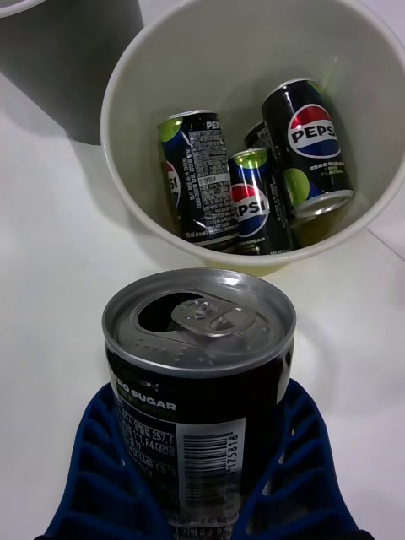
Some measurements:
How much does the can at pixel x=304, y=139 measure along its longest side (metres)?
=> 0.112 m.
